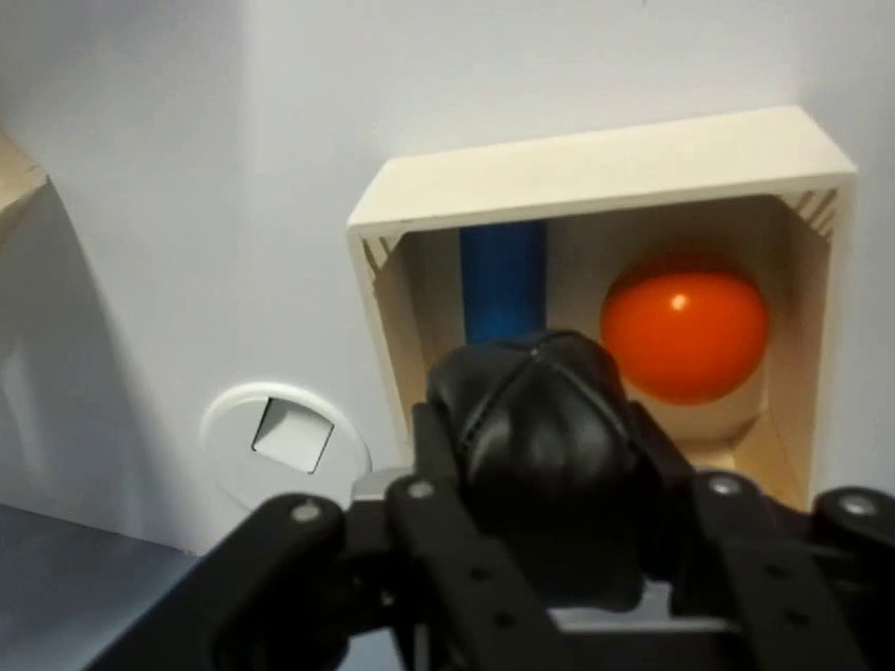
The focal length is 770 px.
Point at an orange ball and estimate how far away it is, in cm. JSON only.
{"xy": [685, 318], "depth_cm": 23.3}
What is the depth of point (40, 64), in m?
0.284
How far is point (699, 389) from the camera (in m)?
0.239
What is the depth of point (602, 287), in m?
0.281
